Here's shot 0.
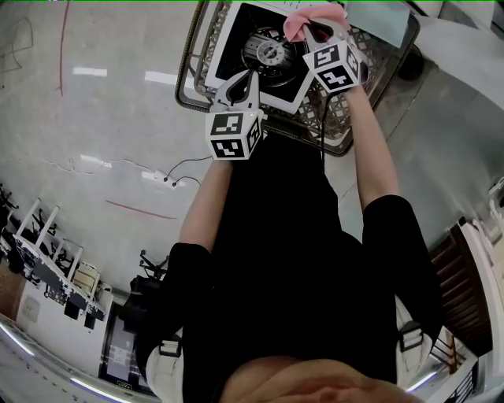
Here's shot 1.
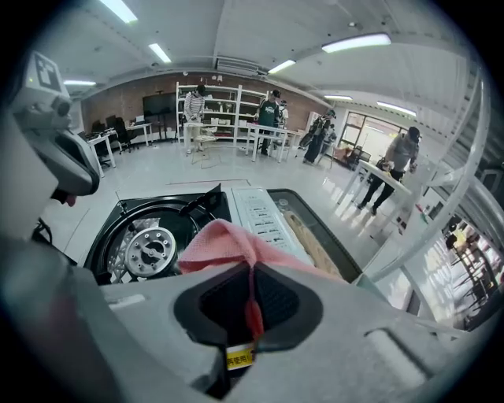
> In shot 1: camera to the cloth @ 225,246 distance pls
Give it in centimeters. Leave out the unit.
11.3
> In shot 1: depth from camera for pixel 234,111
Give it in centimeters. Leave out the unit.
352.9
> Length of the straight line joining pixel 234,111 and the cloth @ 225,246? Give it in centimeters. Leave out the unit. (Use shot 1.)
474.3
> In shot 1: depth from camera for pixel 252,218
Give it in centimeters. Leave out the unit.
17.8
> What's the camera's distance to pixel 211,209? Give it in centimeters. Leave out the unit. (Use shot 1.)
18.5
